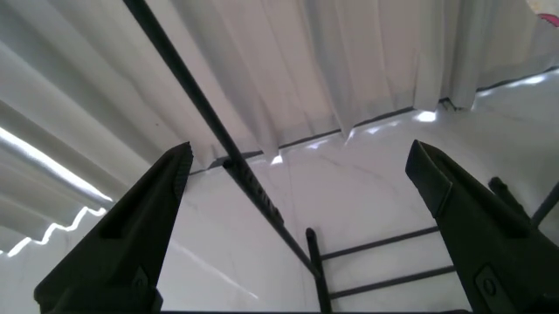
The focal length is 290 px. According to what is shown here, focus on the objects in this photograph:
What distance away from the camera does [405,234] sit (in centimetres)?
104.6

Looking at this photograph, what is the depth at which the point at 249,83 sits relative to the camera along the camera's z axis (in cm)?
124.7

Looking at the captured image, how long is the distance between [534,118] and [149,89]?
1.604 m

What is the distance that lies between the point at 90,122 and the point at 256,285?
0.933 metres

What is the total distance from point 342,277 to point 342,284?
25 millimetres

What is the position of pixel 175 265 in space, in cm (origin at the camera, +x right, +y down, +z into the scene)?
(-46.9, 49.3, 129.5)

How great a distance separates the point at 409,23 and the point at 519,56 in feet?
1.675

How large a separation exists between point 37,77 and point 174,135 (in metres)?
0.571

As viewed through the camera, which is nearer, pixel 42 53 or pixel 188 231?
pixel 42 53

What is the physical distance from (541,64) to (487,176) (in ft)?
2.012

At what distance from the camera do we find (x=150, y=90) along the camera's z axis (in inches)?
47.55

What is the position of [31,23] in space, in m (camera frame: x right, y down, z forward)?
(-0.789, -0.436, 0.903)

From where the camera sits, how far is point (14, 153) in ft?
3.914

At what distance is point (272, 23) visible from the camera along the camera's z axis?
1.053 metres

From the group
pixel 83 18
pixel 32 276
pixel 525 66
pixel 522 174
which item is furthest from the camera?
pixel 32 276

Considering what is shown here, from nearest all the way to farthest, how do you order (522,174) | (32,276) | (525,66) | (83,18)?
1. (83,18)
2. (522,174)
3. (525,66)
4. (32,276)

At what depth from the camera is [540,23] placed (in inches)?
42.50

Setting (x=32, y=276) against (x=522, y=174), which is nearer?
(x=522, y=174)

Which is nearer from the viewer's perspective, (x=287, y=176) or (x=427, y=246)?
(x=427, y=246)

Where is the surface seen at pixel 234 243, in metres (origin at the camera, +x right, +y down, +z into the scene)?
(-0.192, 0.382, 1.265)

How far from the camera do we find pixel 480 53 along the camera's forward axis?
1.092 m

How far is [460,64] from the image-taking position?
114.8 centimetres

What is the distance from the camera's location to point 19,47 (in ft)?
2.944
